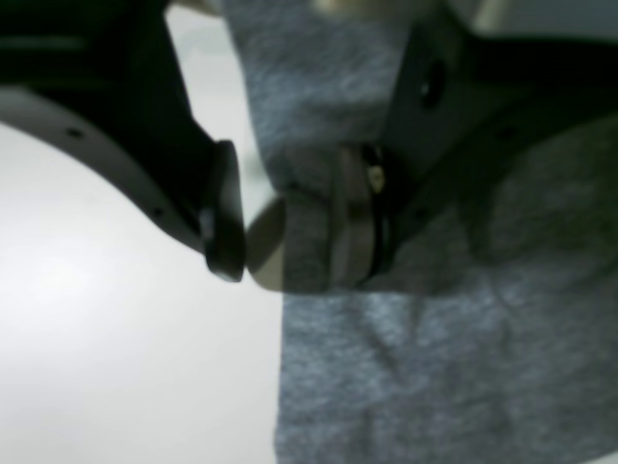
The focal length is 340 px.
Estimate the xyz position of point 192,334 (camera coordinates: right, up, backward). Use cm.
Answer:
(-3.9, -3.4, -11.3)

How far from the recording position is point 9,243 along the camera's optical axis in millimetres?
120

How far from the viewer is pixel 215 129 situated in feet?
0.449

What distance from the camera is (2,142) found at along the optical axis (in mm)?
132

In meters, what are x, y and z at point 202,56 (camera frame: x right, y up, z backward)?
(-0.045, 0.075, -0.146)

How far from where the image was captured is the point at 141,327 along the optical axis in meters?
0.113

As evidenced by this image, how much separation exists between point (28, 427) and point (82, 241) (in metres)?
0.060

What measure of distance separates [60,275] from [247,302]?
6.6 cm

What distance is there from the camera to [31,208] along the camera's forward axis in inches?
4.90

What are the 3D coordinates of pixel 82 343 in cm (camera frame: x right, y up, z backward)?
(-7.4, -3.7, -11.1)

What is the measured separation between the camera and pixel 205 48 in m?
0.147

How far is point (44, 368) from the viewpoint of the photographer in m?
0.108

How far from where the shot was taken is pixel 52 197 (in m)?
0.126

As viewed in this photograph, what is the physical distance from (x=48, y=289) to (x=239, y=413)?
0.254 feet

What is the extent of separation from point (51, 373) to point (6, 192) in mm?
70

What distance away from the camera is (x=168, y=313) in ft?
0.376

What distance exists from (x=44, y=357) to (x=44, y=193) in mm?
59
